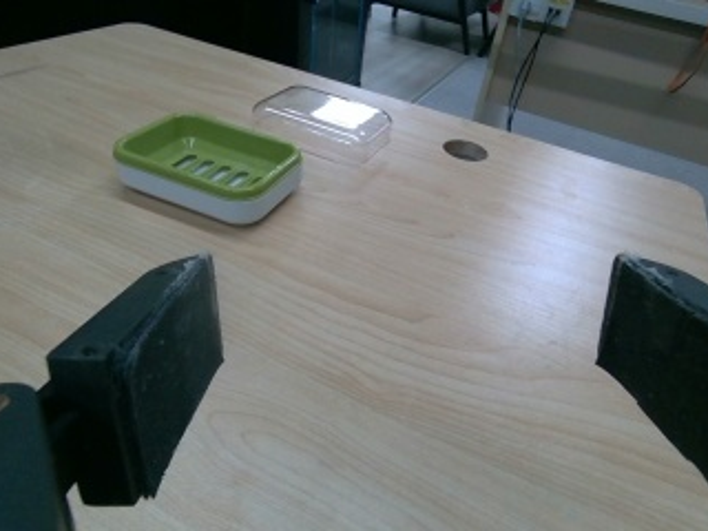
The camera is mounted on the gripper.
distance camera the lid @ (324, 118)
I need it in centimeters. About 47.4 centimeters
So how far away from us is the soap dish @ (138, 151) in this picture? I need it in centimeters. About 39.2 centimeters
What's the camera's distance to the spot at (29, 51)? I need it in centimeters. About 63.3 centimeters
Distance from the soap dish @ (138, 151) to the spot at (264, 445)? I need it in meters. About 0.268 meters
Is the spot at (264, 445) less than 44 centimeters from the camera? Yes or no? Yes
